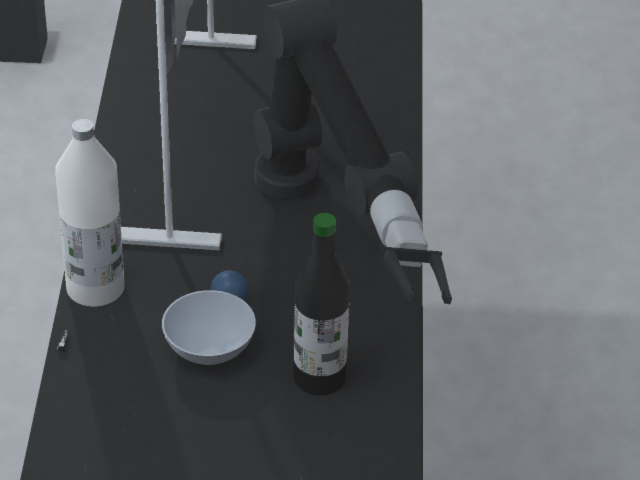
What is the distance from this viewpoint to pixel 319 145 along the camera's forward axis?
2938 millimetres

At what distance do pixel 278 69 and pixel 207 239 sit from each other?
29.0 centimetres

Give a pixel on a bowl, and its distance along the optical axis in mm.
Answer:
(208,326), 2735 mm

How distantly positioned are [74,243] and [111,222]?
0.06 metres

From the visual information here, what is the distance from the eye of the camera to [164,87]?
2676 mm

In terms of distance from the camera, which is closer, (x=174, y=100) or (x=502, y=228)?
(x=174, y=100)

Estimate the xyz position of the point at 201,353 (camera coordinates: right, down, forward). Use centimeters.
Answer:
(-17.3, 16.6, 269.6)

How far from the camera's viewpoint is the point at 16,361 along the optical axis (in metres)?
3.78

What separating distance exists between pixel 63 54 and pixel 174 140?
5.172ft

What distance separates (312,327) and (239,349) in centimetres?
14.3

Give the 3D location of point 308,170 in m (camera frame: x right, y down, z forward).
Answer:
(-0.018, -0.112, 2.965)

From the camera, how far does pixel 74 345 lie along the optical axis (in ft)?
8.88

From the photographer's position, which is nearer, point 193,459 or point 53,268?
point 193,459

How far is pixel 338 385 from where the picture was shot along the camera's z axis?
8.682 feet

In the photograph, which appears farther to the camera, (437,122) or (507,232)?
(437,122)

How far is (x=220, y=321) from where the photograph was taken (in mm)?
2735

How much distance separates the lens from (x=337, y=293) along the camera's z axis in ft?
8.28

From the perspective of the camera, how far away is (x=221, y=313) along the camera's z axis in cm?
273.5
